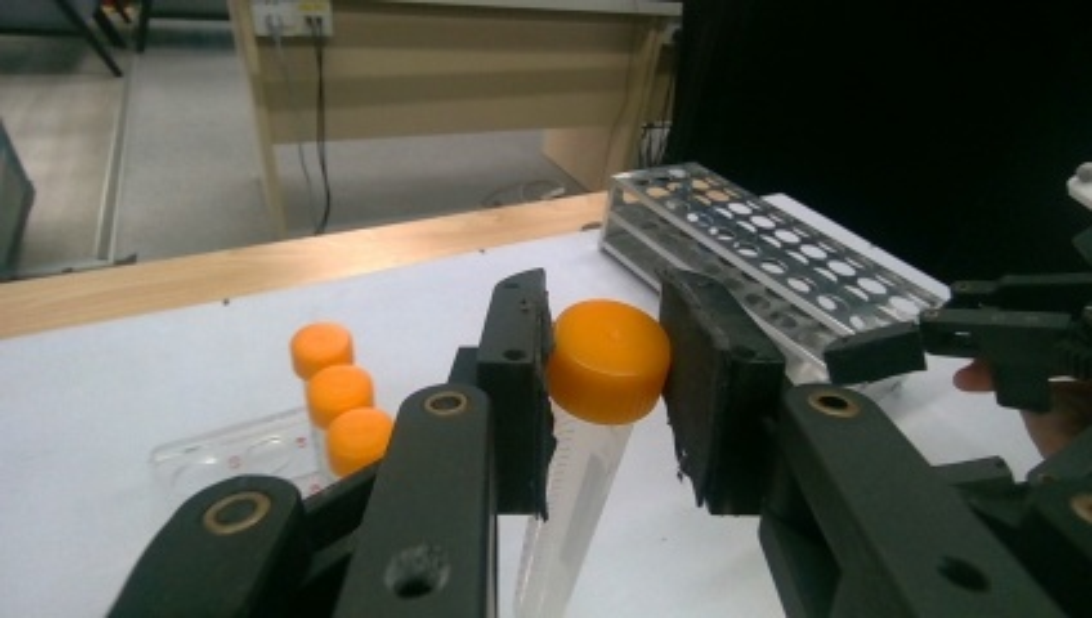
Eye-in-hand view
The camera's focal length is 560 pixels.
To carry the orange cap at (603, 377) over to the orange-capped tube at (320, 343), should the arm head toward the right side of the frame?
no
From which side of the photo should a sideways-moving cover start so that the orange-capped tube stays visible longer than the orange cap at (603, 377), left or right?
right
If both were identical tools, which would look smaller to this wrist camera, the orange cap at (603, 377) or the orange-capped tube?
the orange-capped tube
If a depth image from this camera shows near things brighter, would the orange-capped tube appear darker than the orange cap at (603, 377)?
yes
